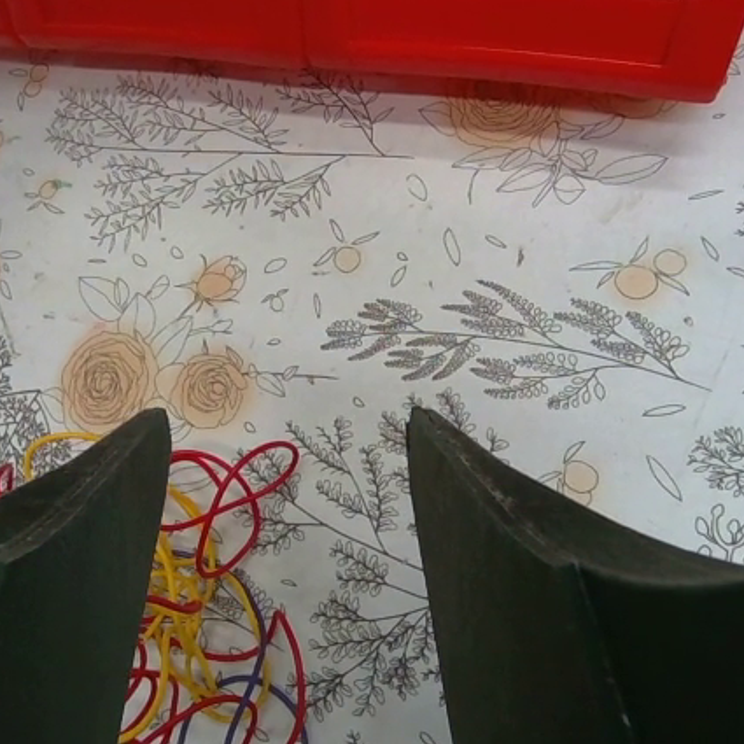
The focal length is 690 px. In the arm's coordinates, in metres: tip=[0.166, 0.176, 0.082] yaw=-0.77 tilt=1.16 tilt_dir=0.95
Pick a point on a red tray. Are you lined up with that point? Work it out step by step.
Red tray: pixel (629, 2)
Where the gripper would land if lowered vertically: (362, 456)
Offset right in the image ≈ 0.084 m
Offset up in the image ≈ 0.111 m
Image right, in the arm's axes = (cos(yaw), sin(yaw)) = (cos(-0.77), sin(-0.77)) = (0.718, -0.696)
Image up, in the arm's axes = (-sin(yaw), cos(yaw)) = (0.696, 0.718)
Move = offset right * image right + offset up * image up = 0.084 * (0.718, -0.696) + 0.111 * (0.696, 0.718) = (0.138, 0.021) m
New position = tip + move = (0.166, 0.176) + (0.138, 0.021) = (0.304, 0.197) m
Distance to move = sqrt(0.138^2 + 0.021^2) = 0.140 m
Lined up (within 0.02 m)? 0.140 >= 0.02, so no
